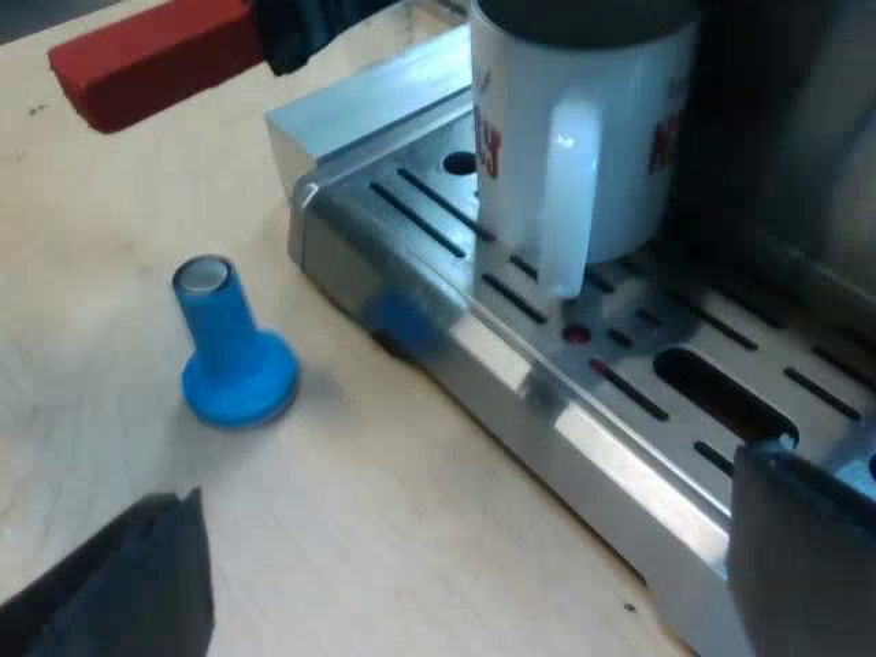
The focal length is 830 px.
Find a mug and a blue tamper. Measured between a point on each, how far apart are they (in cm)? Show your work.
Mug: at (579, 81), depth: about 28.9 cm
Blue tamper: at (241, 368), depth: about 37.5 cm
Difference in the image plane: about 17.1 cm
Depth difference = 37.5 - 28.9 = 8.6 cm
Straight-line distance = sqrt(difference in the image plane^2 + depth difference^2) = sqrt(17.1^2 + 8.6^2) = 19.1 cm
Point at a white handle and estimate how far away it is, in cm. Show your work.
Position in the image: (576, 117)
Edge pixels: (556, 295), (581, 90)
Size in the image = sqrt((581 - 556)^2 + (295 - 90)^2) = 207 px
Physical size: about 7.2 cm
Distance = focal length * physical size / size in the image = 830 * 7.2 / 207 = 28.9 cm
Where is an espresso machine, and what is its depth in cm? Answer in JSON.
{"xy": [704, 345], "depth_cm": 32.4}
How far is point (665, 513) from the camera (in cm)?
27.7
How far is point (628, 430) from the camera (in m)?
0.30
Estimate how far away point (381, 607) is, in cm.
32.2
